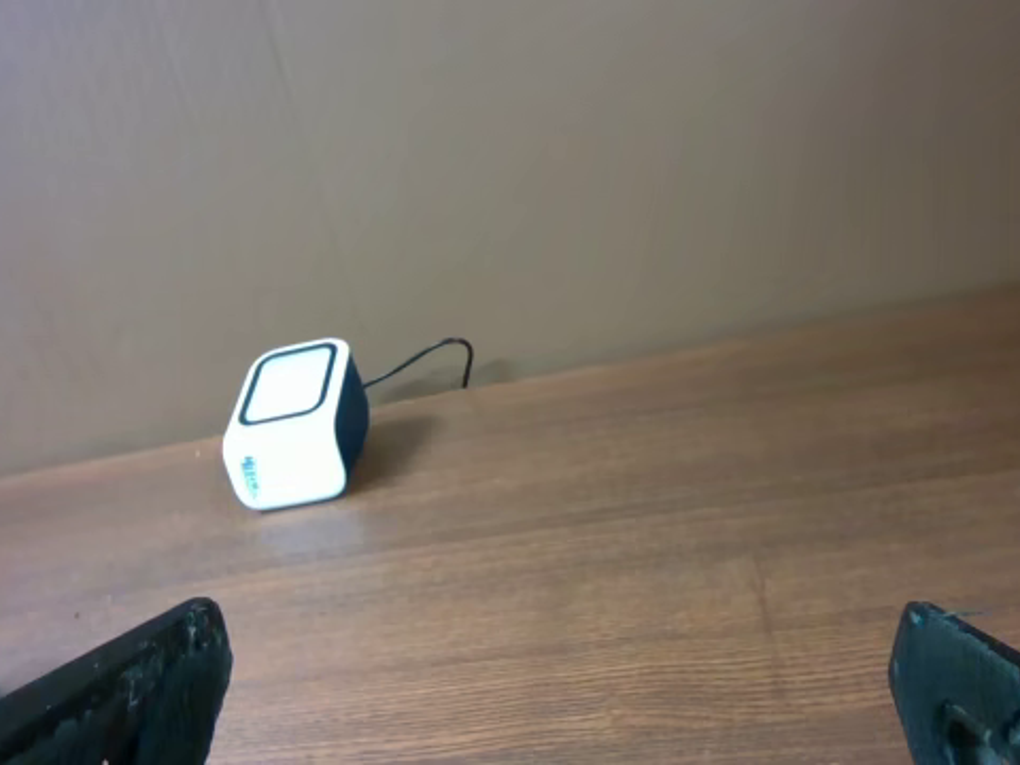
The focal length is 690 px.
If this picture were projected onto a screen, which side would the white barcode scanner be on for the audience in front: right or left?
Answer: Left.
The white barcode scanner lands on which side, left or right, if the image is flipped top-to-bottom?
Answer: Left.
